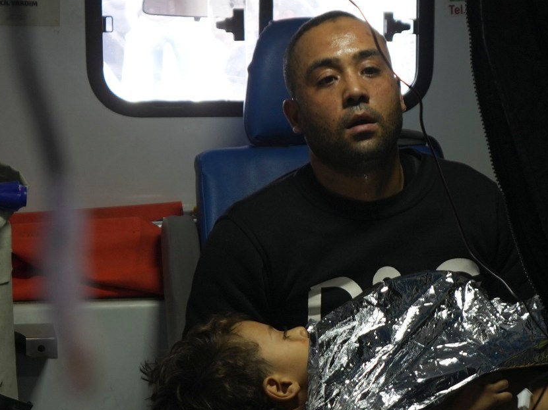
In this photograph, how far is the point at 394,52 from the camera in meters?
3.67

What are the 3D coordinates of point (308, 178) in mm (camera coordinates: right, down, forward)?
(82, -61, 2943)

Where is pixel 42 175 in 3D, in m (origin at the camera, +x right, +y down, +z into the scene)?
(-0.62, -0.08, 3.56)

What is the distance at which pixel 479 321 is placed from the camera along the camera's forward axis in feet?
8.09

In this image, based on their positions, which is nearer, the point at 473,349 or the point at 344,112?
the point at 473,349

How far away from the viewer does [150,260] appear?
10.5 feet

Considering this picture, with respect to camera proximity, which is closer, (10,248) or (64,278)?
(64,278)

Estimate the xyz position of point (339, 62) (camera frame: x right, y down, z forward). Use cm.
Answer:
(15, -33, 290)

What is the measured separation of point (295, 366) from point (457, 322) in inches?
13.0

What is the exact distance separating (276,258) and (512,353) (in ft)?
2.09

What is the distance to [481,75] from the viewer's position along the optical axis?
1414 millimetres

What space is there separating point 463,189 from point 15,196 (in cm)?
100

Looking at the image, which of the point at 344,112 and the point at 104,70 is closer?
the point at 344,112

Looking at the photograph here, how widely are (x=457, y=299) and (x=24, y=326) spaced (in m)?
1.10

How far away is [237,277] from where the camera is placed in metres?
2.75

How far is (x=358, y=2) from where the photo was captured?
143 inches

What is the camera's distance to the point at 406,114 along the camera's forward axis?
3.79 meters

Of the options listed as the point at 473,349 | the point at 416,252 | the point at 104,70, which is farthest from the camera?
the point at 104,70

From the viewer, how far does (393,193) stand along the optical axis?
2.93 m

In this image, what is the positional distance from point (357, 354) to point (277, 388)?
17cm

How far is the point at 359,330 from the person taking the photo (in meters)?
2.49

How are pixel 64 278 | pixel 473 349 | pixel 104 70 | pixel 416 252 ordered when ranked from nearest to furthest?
pixel 64 278 → pixel 473 349 → pixel 416 252 → pixel 104 70

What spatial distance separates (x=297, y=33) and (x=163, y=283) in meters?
0.70
